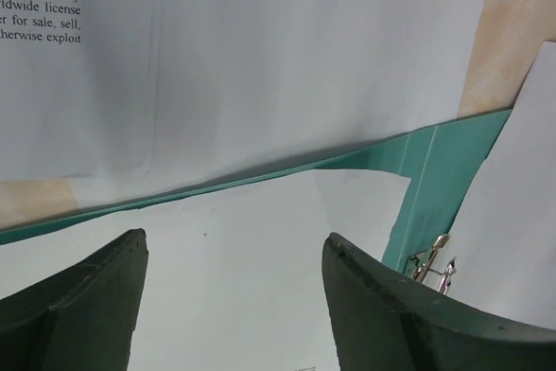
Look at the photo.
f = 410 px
the folder at pixel [437, 154] left/right from fingers ... Right 4.9 inches.
TCP approach offset of the folder at pixel [437, 154] ... 3.7 inches.
the sheet at pixel [234, 345] distance to camera ... 10.6 inches.
